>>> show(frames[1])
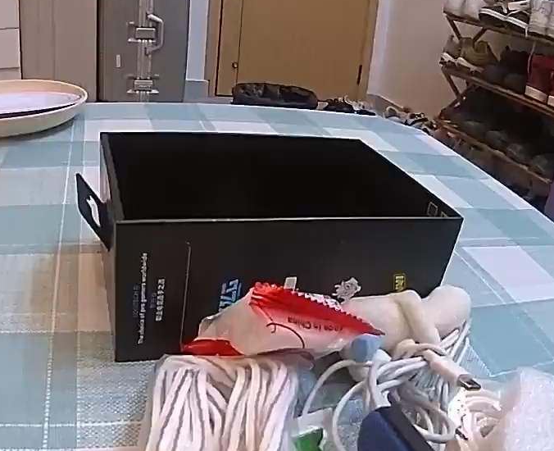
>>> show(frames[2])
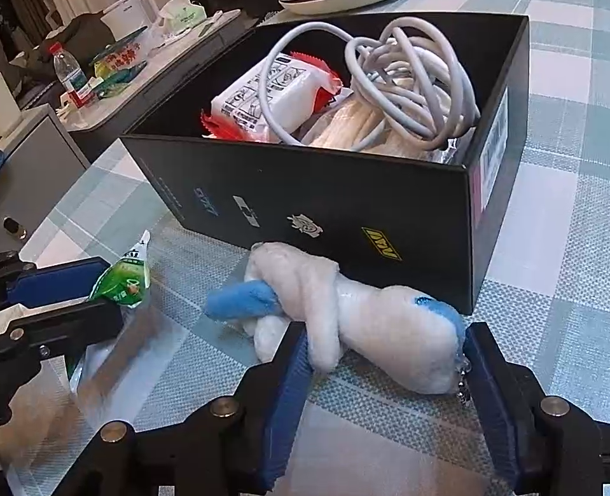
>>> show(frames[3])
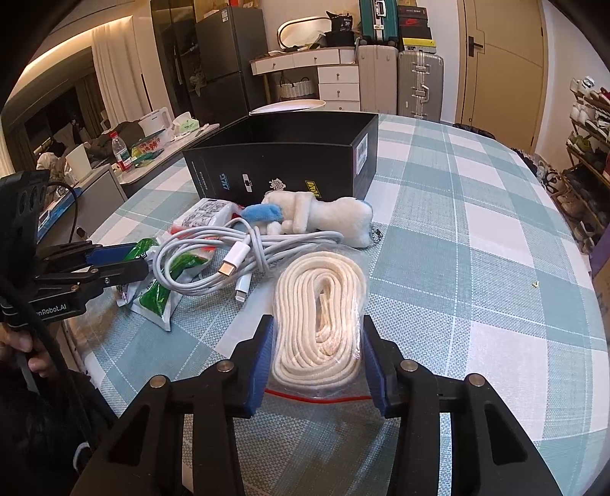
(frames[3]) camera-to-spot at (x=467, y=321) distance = 0.13 metres.
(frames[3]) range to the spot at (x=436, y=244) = 0.18 metres.
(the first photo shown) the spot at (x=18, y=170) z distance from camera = 0.39 metres.
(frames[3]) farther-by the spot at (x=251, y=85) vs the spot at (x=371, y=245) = 1.52 metres.
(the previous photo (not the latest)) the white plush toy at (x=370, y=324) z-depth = 0.11 metres.
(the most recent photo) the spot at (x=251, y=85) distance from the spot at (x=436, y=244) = 2.41 metres.
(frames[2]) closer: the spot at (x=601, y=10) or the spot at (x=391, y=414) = The spot at (x=391, y=414).
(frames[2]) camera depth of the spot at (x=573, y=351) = 0.11 metres.
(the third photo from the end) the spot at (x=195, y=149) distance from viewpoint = 0.31 metres.
